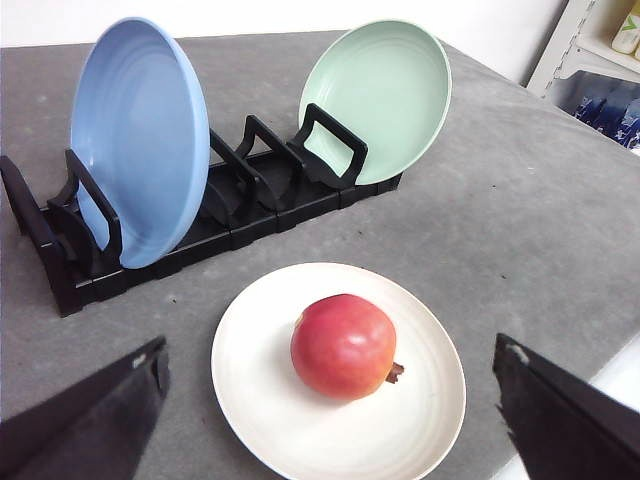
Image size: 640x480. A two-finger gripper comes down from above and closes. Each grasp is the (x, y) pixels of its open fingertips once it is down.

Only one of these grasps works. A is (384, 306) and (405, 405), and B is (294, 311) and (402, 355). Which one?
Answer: B

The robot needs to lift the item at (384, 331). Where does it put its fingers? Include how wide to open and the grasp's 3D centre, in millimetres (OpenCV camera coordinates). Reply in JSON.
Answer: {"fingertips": [[288, 322], [399, 370]], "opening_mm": 90, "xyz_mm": [8, 80, 340]}

